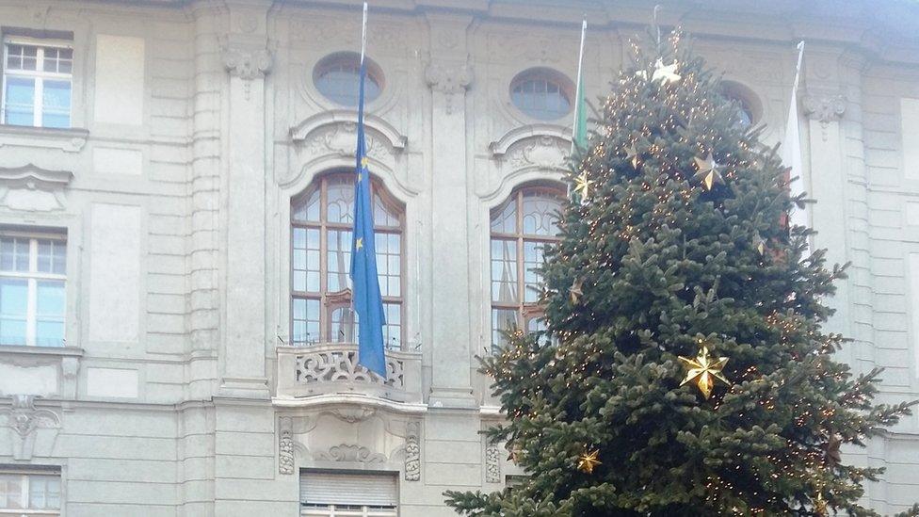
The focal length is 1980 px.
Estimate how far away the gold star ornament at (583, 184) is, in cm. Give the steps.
Opposite edges: (586, 171), (580, 200)
Actual size ≈ 35.3 cm
Size in pixels = √((586 − 580)² + (200 − 171)²) = 30 px
Distance from the camera = focal length × actual size ÷ size in pixels = 1980 × 35.3 ÷ 30 = 2329.8 cm
